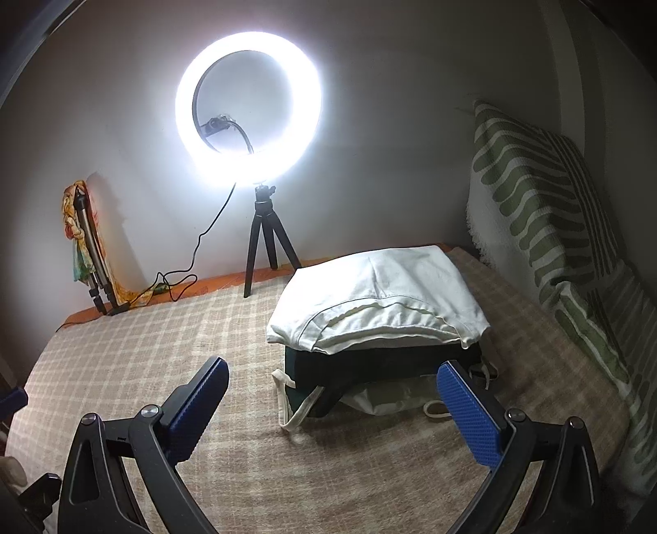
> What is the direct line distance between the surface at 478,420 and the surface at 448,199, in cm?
That's roughly 74.0 centimeters.
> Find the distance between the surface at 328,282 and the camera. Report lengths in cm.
It's roughly 34.9 centimeters from the lens.
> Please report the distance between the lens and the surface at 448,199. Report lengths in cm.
66.9 centimeters.
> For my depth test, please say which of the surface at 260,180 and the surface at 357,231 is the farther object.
The surface at 357,231 is deeper.
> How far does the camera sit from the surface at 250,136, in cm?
About 40.5 centimeters.
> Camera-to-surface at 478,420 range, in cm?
Looks like 6.6 centimeters.
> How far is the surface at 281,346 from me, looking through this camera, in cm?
The surface at 281,346 sits about 39.8 centimeters away.
